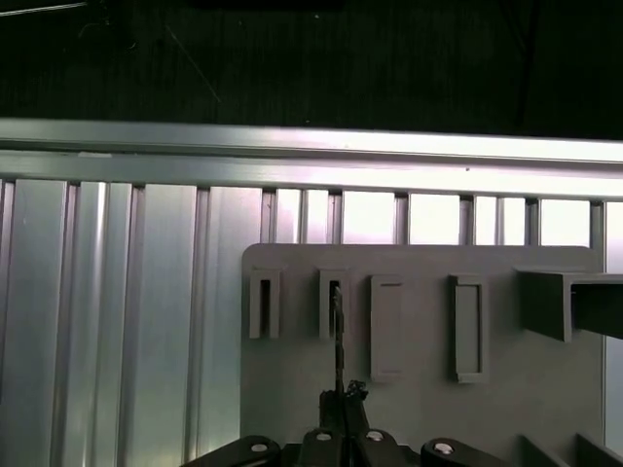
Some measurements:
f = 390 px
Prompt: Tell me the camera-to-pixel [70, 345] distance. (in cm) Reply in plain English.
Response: 22.2 cm, roughly.

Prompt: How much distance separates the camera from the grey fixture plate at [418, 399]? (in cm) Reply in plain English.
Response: Depth: 21.8 cm.

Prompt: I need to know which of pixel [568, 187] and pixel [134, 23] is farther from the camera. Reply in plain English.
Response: Pixel [134, 23] is the more distant one.

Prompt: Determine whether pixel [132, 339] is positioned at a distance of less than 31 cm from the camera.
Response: yes

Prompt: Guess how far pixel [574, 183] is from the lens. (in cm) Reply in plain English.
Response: It's roughly 23.0 cm from the lens.

